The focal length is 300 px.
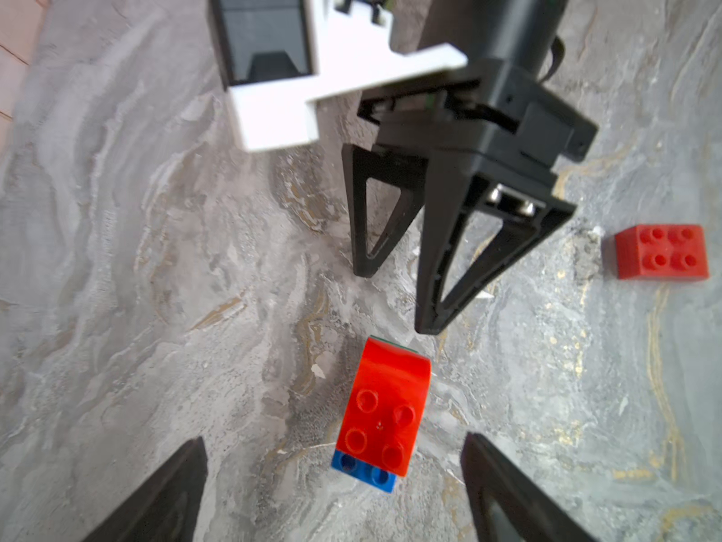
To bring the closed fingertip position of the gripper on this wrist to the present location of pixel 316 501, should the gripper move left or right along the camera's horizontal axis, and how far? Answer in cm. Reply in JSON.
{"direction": "left", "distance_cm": 2.5}

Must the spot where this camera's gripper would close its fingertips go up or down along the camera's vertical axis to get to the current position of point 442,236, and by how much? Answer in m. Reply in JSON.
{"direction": "up", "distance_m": 0.065}

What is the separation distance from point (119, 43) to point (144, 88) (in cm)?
6.5

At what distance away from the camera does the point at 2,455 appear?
0.23m

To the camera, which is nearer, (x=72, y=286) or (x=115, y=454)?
(x=115, y=454)

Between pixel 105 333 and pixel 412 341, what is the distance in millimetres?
260

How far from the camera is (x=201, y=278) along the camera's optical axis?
0.25 m

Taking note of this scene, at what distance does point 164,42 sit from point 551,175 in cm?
36.6

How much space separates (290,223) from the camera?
250 mm

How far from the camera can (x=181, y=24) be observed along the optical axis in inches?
11.60

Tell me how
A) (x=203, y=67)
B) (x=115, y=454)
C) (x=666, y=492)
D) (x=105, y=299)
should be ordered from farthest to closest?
1. (x=203, y=67)
2. (x=105, y=299)
3. (x=115, y=454)
4. (x=666, y=492)

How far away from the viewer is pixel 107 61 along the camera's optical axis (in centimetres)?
29.5

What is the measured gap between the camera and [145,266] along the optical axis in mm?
253

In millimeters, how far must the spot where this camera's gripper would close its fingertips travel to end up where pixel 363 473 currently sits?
64

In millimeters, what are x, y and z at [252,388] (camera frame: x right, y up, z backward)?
(-85, -86, -229)

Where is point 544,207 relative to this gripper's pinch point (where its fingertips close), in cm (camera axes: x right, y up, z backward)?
(8.1, 7.6, -3.5)

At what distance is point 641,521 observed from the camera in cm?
20.1

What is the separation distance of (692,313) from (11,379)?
1.764 ft

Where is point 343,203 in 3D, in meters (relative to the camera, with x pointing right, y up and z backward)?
(-0.016, 0.052, -0.250)

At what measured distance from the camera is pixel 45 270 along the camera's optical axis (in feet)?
0.85

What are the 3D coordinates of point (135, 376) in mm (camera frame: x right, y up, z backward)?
(-190, -83, -237)

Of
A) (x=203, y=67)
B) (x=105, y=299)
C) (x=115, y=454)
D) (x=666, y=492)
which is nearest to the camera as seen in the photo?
(x=666, y=492)

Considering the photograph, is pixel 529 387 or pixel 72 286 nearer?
pixel 529 387

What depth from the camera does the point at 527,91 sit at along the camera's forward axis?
11.6 cm

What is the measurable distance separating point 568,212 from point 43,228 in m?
0.41

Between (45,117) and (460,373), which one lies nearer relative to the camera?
(460,373)

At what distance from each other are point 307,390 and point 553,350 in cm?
17.6
